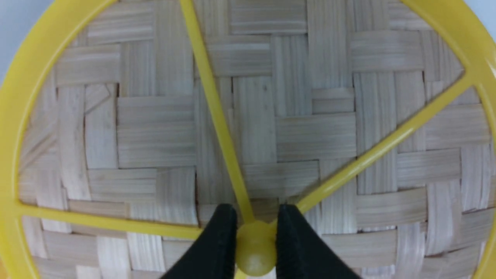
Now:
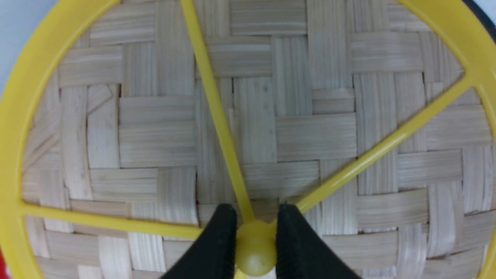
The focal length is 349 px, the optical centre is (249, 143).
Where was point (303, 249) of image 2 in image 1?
on the gripper
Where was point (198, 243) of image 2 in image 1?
on the gripper
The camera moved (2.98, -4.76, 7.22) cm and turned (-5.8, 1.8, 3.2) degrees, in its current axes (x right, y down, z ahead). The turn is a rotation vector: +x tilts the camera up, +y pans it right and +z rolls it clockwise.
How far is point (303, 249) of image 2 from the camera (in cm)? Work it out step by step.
In image 1: it moves with the camera, so can't triangulate
Depth: about 8.6 cm
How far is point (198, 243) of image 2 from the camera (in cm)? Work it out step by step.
In image 1: it moves with the camera, so can't triangulate
Depth: about 8.9 cm
